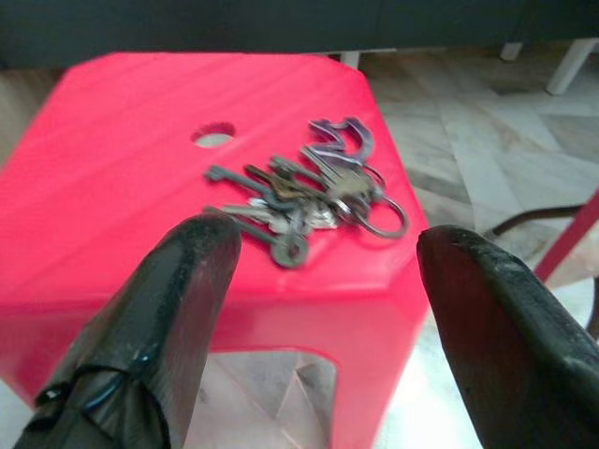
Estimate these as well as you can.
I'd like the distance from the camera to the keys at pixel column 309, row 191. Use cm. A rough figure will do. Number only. 22
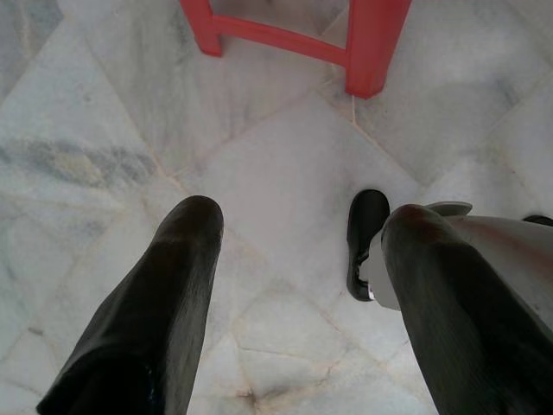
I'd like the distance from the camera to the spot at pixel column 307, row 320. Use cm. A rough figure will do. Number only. 65
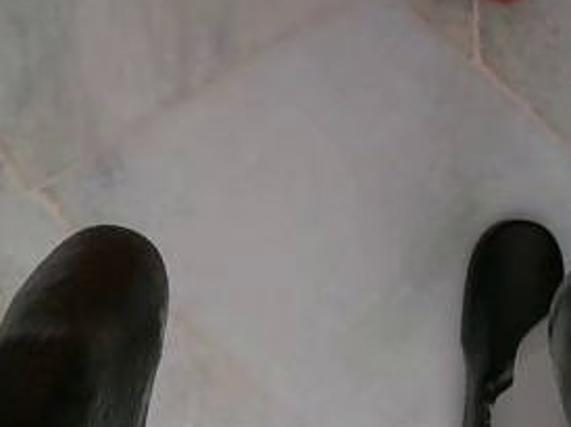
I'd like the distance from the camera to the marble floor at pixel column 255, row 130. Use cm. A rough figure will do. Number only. 64
